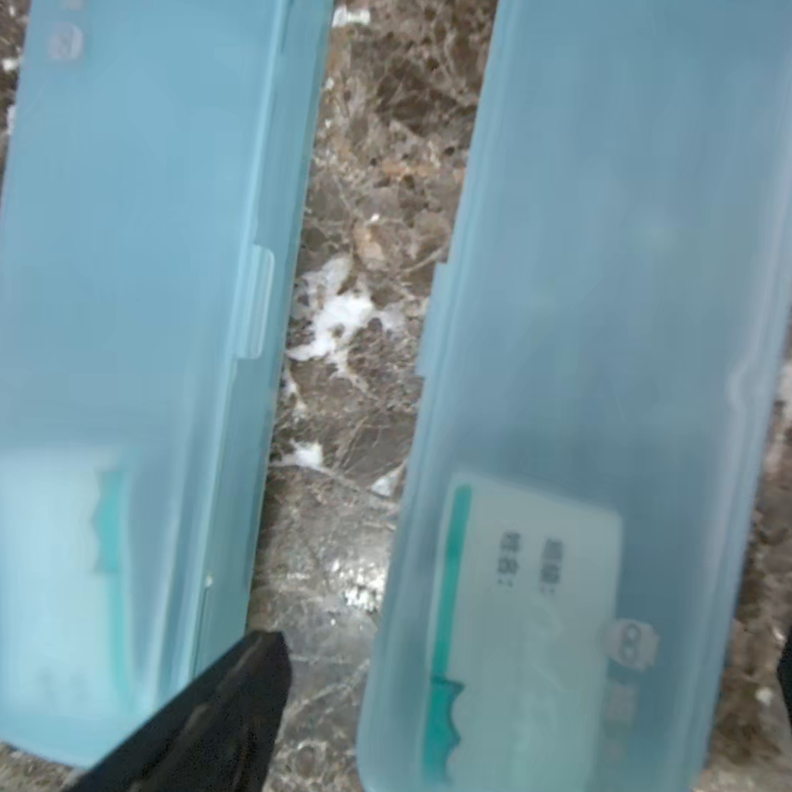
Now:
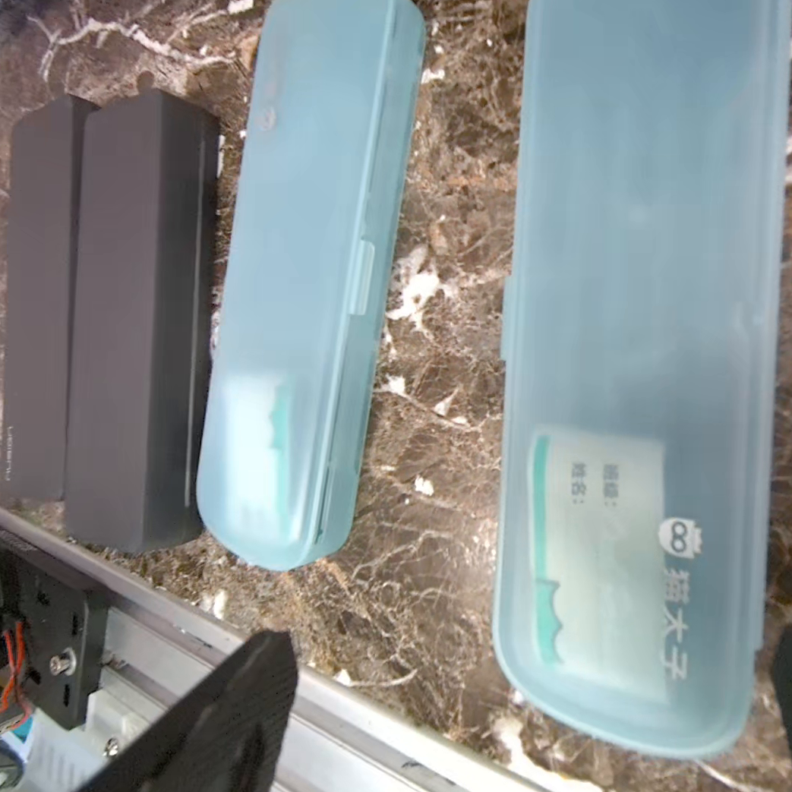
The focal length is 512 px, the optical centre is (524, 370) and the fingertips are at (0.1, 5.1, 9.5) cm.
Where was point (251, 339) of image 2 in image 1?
[47, 393]
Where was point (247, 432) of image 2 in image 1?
[44, 547]
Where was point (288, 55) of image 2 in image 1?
out of view
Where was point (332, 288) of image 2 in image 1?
[205, 314]
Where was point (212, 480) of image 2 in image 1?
out of view
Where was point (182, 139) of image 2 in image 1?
out of view
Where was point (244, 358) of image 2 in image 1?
[34, 424]
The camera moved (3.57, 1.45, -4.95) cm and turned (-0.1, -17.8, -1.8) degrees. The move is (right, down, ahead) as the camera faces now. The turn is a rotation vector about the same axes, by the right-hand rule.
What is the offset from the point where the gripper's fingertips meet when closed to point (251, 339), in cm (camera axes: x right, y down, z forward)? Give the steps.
Same point in image 1: (47, 393)
Lens distortion: small
With the camera's turn undone = (47, 393) rotated by (0.1, 17.8, 1.8) degrees = (283, 378)
Disparity in y = 378 - 339 = 39 px
Pixels from centre = 378 - 370 = 8 px
Depth = (focal length * move down - pixels from centre * move ahead) / disparity = (512 * 1.45 - 8 * (-4.95)) / 39 = (742.4 - (-39.6)) / 39 = 782 / 39 = 20.1 cm
Right of the camera = (x - centre x) * depth / focal length = (251 - 524) * 20.1 / 512 = -10.7 cm
Down from the camera = (y - centre y) * depth / focal length = (339 - 370) * 20.1 / 512 = -1.2 cm
Offset = (right, down, depth) - fingertips = (-10.7, -1.2, 20.1) - (0.1, 5.1, 9.5) = (-10.8, -6.3, 10.6) cm
If I closed now, would that point be between the fingertips? no
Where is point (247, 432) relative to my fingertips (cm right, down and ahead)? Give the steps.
Same point in image 1: (44, 547)
Lens distortion: small
With the camera's turn undone = (44, 547) rotated by (0.1, 17.8, 1.8) degrees = (278, 502)
Disparity in y = 502 - 432 = 70 px
Pixels from centre = 502 - 370 = 132 px
Depth = (focal length * move down - pixels from centre * move ahead) / disparity = (512 * 1.45 - 132 * (-4.95)) / 70 = (742.4 - (-653.4)) / 70 = 1395.8 / 70 = 19.9 cm
Right of the camera = (x - centre x) * depth / focal length = (247 - 524) * 19.9 / 512 = -10.8 cm
Down from the camera = (y - centre y) * depth / focal length = (432 - 370) * 19.9 / 512 = 2.4 cm
Offset = (right, down, depth) - fingertips = (-10.8, 2.4, 19.9) - (0.1, 5.1, 9.5) = (-10.9, -2.7, 10.4) cm
If I closed now, would that point be between the fingertips? no
